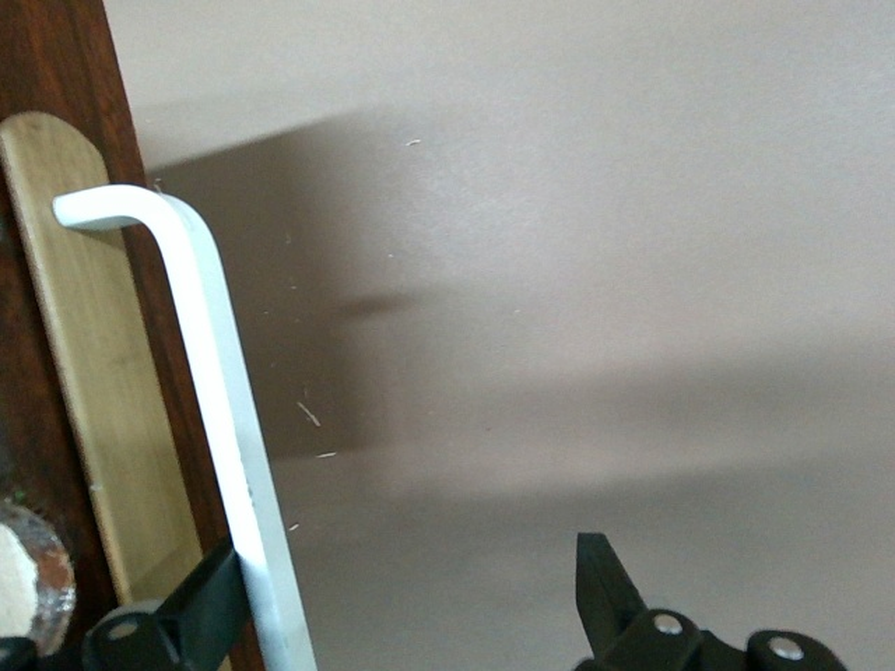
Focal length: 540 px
Estimate the sideways and vertical offset of the white handle located at (116, 206) from the gripper's line of sight. Answer in a sentence.
It needs 7.2 centimeters left and 9.8 centimeters up.

